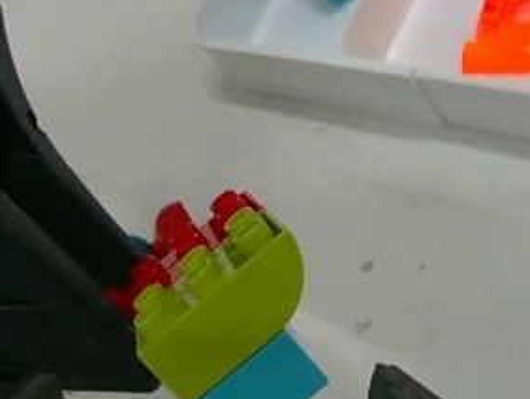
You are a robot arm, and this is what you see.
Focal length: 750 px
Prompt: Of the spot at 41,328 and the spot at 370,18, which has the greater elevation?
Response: the spot at 41,328

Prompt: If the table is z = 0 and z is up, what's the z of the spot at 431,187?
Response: 0 cm

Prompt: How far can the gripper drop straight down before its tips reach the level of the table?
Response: 16 cm

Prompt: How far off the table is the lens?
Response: 28 cm

